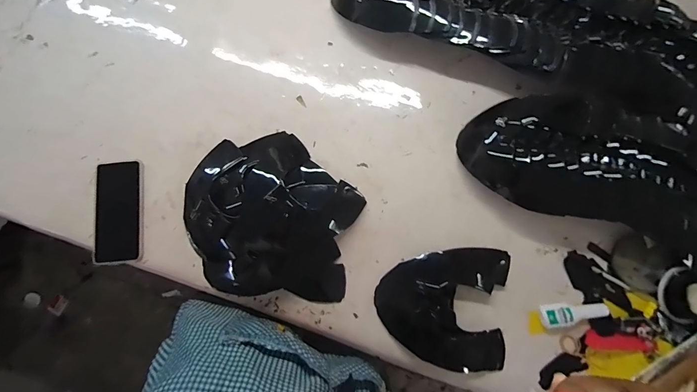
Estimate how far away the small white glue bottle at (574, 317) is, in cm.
51.0
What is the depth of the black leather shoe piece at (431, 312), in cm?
51.1
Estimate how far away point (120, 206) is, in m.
0.55
